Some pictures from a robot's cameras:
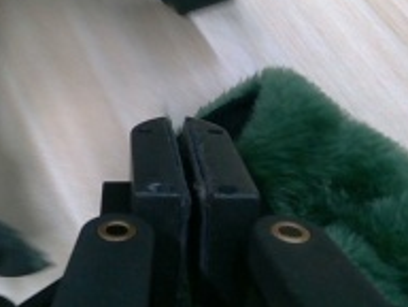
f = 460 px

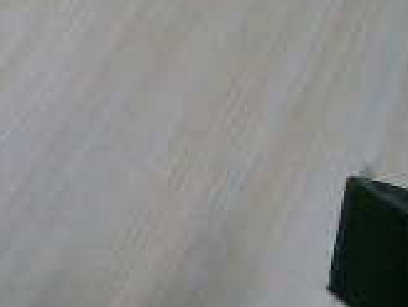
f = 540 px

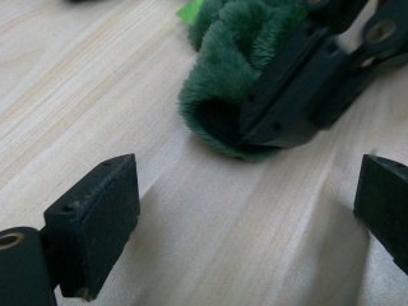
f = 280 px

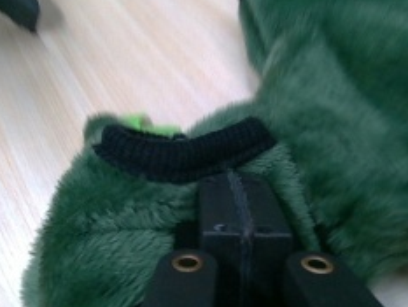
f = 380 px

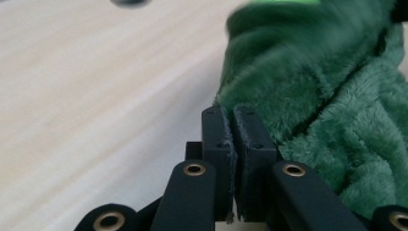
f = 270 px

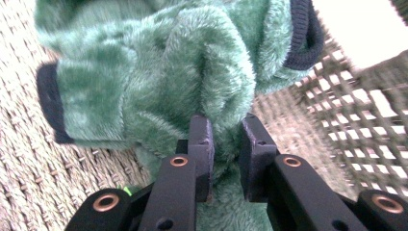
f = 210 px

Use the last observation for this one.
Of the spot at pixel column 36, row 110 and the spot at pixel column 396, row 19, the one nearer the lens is the spot at pixel column 396, row 19.
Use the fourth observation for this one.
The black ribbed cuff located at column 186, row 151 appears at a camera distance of 10.1 centimeters.
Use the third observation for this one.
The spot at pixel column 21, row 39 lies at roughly 15.4 centimeters from the camera.
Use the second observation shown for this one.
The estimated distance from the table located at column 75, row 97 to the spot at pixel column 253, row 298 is 8.1 centimeters.
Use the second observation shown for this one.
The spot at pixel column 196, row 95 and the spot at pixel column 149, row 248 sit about 5.8 centimeters from each other.
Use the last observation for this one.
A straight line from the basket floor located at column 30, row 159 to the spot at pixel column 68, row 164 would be 2.8 centimeters long.
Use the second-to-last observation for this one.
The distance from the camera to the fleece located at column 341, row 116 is 11.8 centimeters.
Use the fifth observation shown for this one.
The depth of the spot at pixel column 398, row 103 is 13.5 centimeters.
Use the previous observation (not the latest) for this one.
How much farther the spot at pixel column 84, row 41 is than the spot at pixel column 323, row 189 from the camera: 19.1 centimeters.
